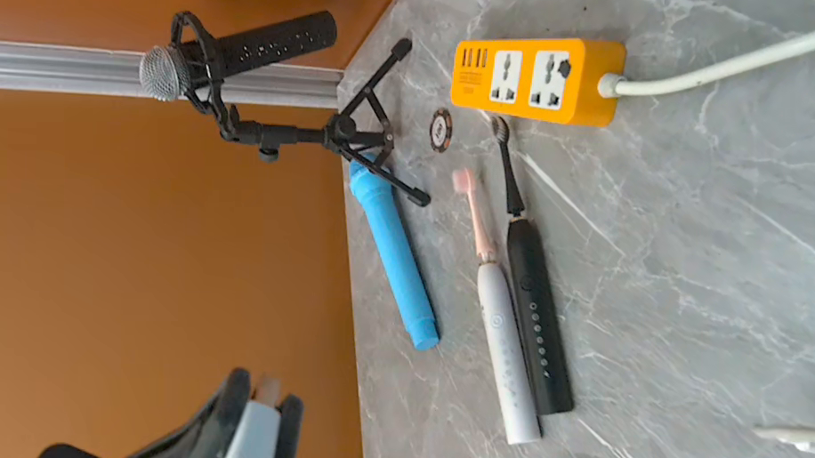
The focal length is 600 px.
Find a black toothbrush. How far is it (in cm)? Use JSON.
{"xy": [529, 276], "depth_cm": 44.1}
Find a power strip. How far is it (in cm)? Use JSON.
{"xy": [536, 79], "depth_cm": 40.8}
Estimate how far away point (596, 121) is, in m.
0.383
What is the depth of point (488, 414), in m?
0.529
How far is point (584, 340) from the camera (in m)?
0.413
